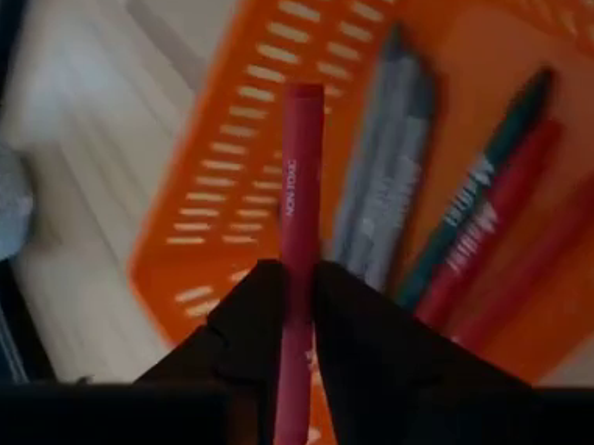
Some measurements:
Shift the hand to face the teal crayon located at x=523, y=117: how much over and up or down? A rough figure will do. Right: 6 centimetres and up: 3 centimetres.
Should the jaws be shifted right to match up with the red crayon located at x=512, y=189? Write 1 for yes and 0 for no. 1
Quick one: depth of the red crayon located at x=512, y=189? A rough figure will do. 14 centimetres.
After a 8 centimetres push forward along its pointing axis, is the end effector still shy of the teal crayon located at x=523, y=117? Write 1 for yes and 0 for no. 0
